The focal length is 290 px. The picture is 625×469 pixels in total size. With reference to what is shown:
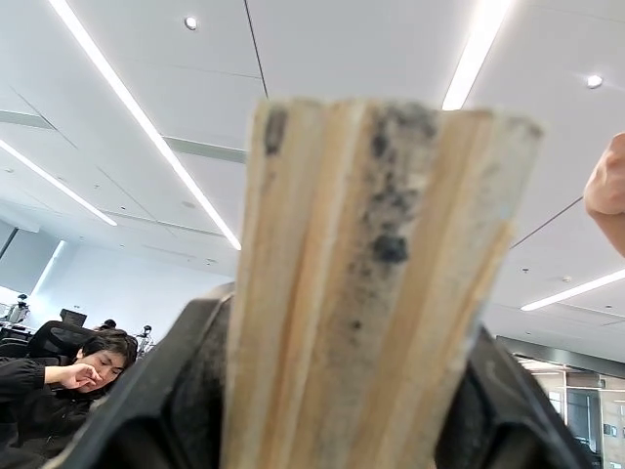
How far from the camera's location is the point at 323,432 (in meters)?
0.062

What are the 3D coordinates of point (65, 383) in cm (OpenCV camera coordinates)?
(-82.8, 40.8, 95.1)

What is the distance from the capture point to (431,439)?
0.205 feet

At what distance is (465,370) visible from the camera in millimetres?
60

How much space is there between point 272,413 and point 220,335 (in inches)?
0.77

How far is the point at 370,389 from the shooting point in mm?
61

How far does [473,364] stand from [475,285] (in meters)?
0.016

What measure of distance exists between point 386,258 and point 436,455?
1.81 inches

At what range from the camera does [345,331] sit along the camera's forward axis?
59 millimetres

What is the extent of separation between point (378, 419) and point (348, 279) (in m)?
0.031

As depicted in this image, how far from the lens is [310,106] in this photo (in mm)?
56

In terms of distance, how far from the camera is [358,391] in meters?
0.061

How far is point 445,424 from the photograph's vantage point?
6.3cm

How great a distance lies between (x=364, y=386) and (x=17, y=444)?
1.267 m

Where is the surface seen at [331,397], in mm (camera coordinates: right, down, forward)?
(2, 29, 61)

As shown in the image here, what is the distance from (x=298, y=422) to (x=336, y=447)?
0.010m

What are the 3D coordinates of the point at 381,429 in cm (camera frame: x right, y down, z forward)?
(1.3, 3.6, 6.2)

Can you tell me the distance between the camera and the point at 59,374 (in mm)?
947
